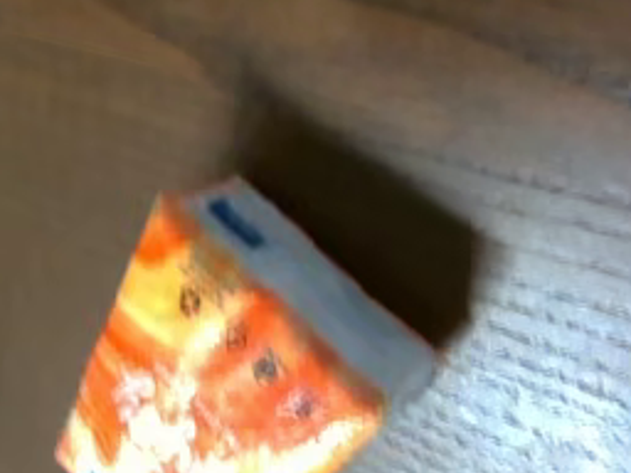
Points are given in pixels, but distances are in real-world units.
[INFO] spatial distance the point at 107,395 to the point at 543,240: 7.7cm
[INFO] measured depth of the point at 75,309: 18.9cm
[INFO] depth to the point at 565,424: 13.9cm
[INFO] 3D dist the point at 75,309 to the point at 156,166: 4.9cm
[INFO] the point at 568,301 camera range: 13.2cm
